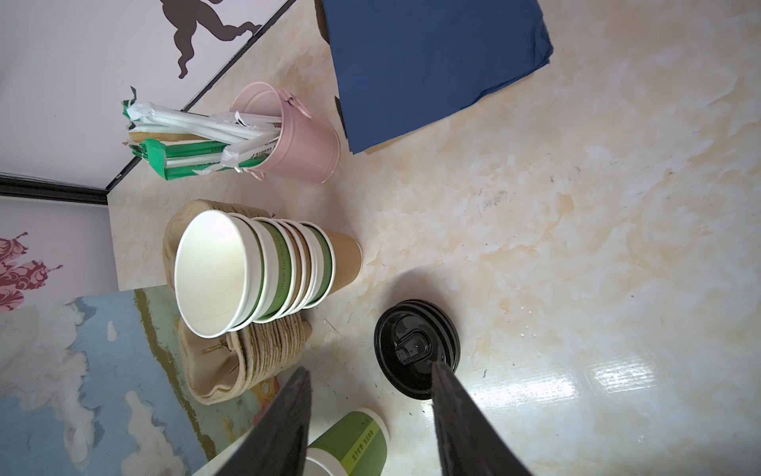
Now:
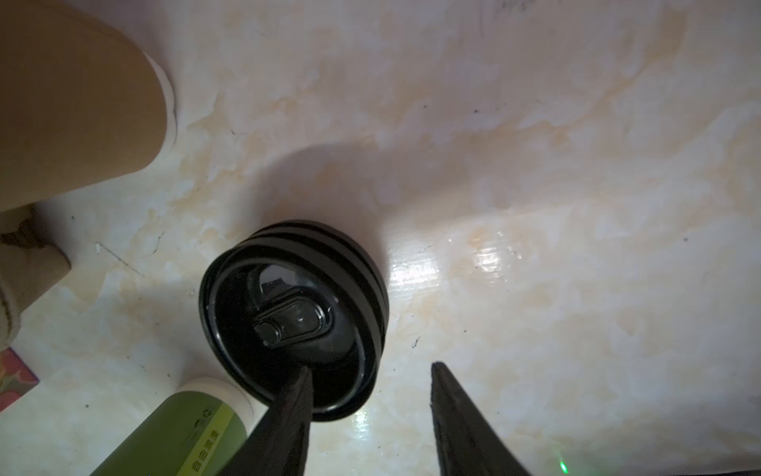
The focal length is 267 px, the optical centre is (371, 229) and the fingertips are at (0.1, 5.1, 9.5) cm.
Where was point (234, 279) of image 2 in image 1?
[387, 326]
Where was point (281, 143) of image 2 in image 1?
[403, 267]
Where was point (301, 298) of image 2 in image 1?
[417, 334]
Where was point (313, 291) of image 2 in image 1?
[422, 331]
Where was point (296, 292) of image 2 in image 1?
[414, 331]
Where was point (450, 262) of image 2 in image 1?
[492, 319]
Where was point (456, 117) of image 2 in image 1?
[477, 248]
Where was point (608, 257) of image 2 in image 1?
[587, 310]
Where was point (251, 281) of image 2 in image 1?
[393, 328]
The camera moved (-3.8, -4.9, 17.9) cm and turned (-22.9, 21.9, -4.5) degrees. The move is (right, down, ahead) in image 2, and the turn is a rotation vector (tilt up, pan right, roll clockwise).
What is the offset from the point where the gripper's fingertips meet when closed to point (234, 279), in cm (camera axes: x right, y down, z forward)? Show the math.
Same point in image 1: (387, 326)
Lens distortion: small, but non-square pixels can throw off triangulation
Estimated depth: about 13.3 cm
Right of the camera: about -6.8 cm
Down from the camera: about 2.3 cm
Offset = (right, down, depth) - fingertips = (-6.8, 2.3, 13.3) - (0.1, 5.1, 9.5) = (-6.9, -2.8, 3.8) cm
If I closed now, would that point be between the fingertips? no
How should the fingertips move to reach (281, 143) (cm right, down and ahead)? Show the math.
Same point in image 1: (403, 267)
Lens distortion: small, but non-square pixels can throw off triangulation
Estimated depth: about 14.6 cm
Right of the camera: about -4.9 cm
Down from the camera: about -4.4 cm
Offset = (right, down, depth) - fingertips = (-4.9, -4.4, 14.6) - (0.1, 5.1, 9.5) = (-5.0, -9.5, 5.1) cm
If I closed now, would that point be between the fingertips? no
